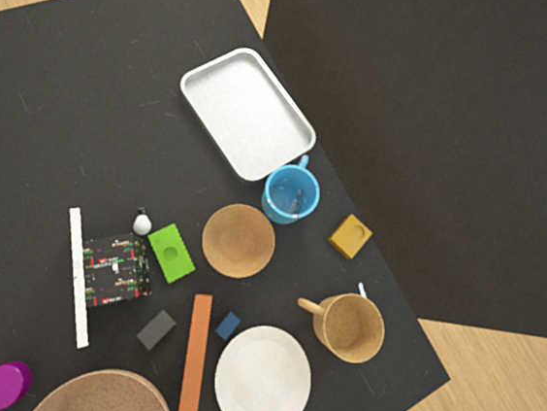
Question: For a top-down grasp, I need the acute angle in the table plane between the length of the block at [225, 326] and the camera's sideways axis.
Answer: approx. 50 degrees

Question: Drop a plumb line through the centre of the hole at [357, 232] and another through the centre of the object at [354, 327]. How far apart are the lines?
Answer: approx. 6.2 inches

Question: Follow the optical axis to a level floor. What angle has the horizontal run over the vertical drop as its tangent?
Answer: approx. 17 degrees

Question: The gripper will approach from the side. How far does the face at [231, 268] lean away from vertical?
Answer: approx. 26 degrees

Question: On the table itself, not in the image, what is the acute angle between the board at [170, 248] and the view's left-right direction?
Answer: approx. 61 degrees

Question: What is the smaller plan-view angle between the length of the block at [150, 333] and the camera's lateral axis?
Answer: approx. 46 degrees

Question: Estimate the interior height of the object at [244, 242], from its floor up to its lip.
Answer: approx. 2.0 inches

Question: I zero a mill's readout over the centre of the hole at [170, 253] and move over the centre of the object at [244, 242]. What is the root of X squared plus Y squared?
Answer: approx. 4.4 inches

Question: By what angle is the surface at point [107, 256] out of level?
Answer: approx. 0 degrees

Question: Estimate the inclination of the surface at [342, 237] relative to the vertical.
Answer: approx. 90 degrees

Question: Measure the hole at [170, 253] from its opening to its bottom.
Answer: approx. 0.2 inches

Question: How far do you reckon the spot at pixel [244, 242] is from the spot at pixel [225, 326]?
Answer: approx. 5.4 inches

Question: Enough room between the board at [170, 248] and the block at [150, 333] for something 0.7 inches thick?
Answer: yes

